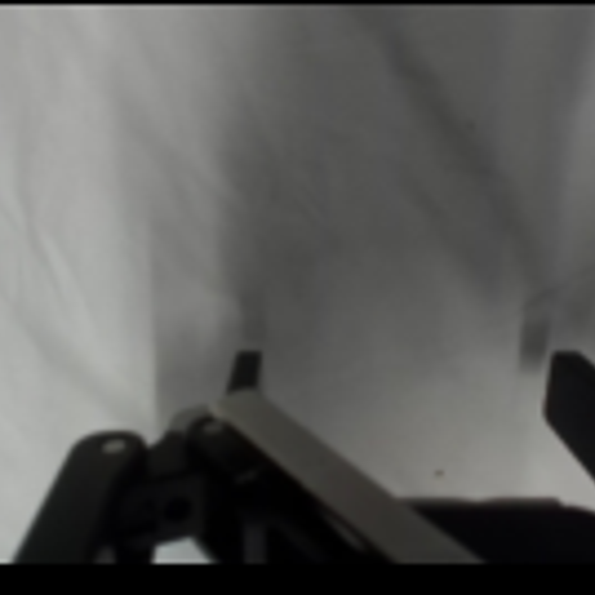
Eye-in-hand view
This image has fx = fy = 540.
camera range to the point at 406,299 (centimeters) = 17.2
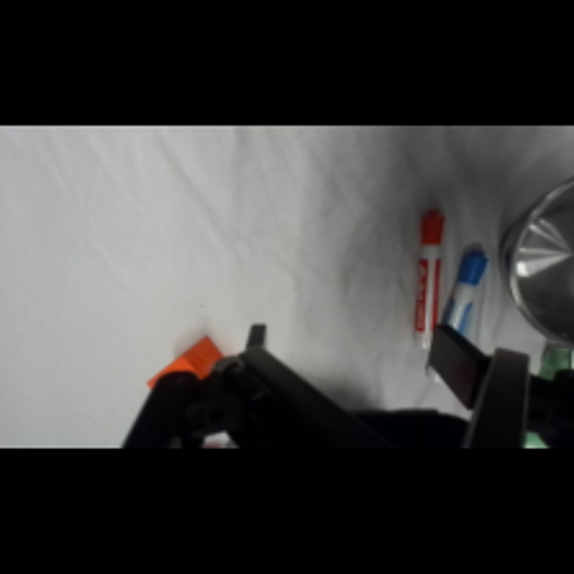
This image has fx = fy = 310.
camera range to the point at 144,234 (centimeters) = 33.3
